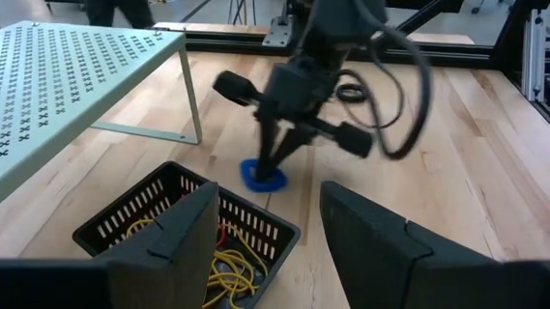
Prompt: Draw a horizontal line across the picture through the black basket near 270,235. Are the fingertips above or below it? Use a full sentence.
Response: The fingertips appear above the black basket near 270,235 in the picture.

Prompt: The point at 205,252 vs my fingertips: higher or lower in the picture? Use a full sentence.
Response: In the picture, the point at 205,252 appears lower than the fingertips.

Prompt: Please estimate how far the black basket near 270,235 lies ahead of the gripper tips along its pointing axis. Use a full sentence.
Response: The approach-axis offset between the TCP and the black basket near 270,235 is 13 centimetres.

